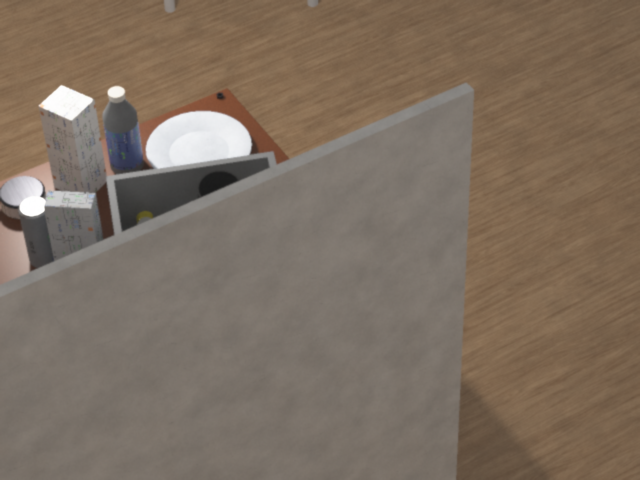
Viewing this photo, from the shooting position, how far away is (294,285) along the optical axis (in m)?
2.596

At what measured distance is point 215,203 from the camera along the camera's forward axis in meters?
2.388

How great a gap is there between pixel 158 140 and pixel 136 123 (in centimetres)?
11.8

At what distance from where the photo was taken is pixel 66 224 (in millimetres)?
2998

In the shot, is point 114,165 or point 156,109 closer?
point 114,165

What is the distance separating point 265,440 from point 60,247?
1.745 feet

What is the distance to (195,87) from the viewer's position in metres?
4.425

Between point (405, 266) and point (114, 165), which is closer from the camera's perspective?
point (405, 266)

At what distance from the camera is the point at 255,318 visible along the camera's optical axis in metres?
2.596

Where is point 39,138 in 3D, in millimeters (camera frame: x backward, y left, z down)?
(-4309, 692, -250)

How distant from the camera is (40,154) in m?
4.268

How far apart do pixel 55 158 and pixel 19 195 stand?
0.094 metres

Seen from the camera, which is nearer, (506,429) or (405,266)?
(405,266)

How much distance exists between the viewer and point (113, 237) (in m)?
2.348

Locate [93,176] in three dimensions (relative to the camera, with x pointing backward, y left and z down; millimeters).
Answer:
(-3201, 415, -116)

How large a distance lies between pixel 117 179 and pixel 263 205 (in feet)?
2.280

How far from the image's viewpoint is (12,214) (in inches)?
125.03
